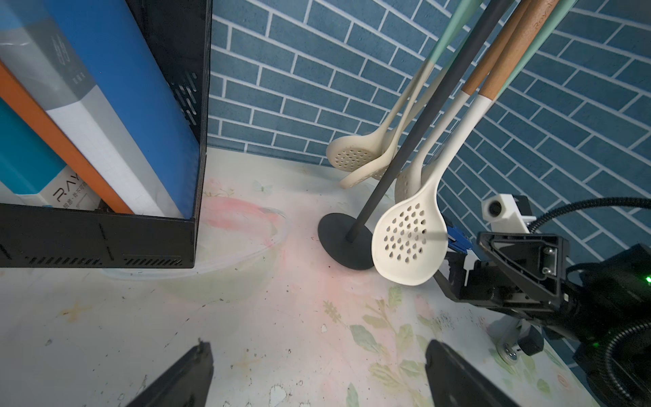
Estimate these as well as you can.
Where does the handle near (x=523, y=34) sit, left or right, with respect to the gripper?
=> Horizontally, the handle near (x=523, y=34) is offset from the gripper to the right.
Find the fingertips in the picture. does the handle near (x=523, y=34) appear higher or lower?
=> In the picture, the handle near (x=523, y=34) appears higher than the fingertips.
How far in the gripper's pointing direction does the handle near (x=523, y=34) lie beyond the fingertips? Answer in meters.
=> The along-axis distance from the fingertips to the handle near (x=523, y=34) works out to 0.218 meters.
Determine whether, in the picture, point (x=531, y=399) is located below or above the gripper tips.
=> Point (x=531, y=399) appears below the gripper tips in the picture.
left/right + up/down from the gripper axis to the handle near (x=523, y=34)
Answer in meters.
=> To line the gripper up with the handle near (x=523, y=34) in its own frame, it should move 0.204 meters right and 0.138 meters up.
